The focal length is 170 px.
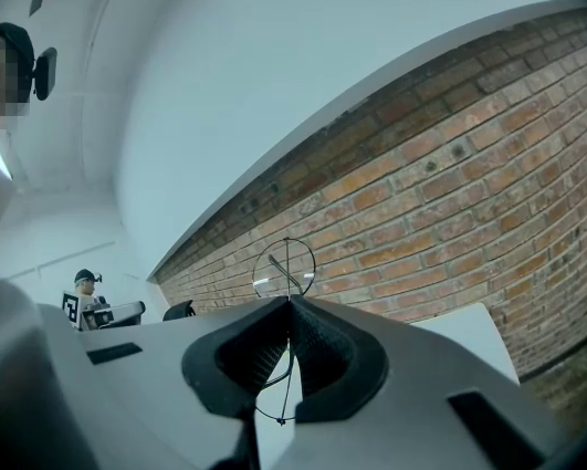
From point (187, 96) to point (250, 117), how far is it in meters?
0.403

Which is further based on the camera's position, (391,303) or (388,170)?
(391,303)

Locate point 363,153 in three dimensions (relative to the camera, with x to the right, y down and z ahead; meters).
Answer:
(0.194, -0.222, 0.407)

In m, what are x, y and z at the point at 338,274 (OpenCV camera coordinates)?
(0.156, 0.139, 0.565)

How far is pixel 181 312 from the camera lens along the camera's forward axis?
76.5cm

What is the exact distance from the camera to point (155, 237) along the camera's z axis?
1.030 meters

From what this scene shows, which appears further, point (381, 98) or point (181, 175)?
point (181, 175)

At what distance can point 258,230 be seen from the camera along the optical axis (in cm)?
68.2

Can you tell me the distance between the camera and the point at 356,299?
1.839ft

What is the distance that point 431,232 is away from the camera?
0.386m

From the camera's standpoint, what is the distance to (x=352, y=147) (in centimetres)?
41.5

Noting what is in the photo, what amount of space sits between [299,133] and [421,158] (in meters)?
0.325

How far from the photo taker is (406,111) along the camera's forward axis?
1.031 ft

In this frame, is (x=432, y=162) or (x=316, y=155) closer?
(x=432, y=162)

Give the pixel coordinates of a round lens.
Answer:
[283,269]

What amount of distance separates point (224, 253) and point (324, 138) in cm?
73.0

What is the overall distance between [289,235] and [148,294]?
8.475 ft

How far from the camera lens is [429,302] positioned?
43.7 centimetres
